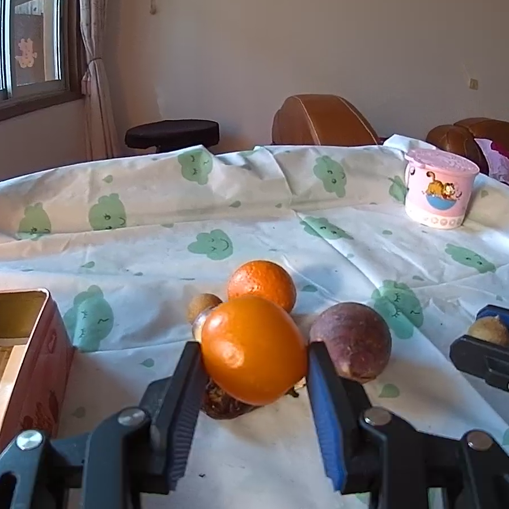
- If the pink cup stays put, does the large reddish-brown round fruit at pixel (x=354, y=335) need a nudge closer to the camera or farther from the camera to meet it?
= farther
- The pink cup remains still. In the picture, must the large reddish-brown round fruit at pixel (x=354, y=335) travel down or up to get to it?
= up
- Is the round orange at pixel (x=253, y=347) wider than 5 cm across? Return a boolean.
= false
- Image-space vertical direction needed to move the round orange at pixel (x=253, y=347) onto the pink cup: up or down?
= up
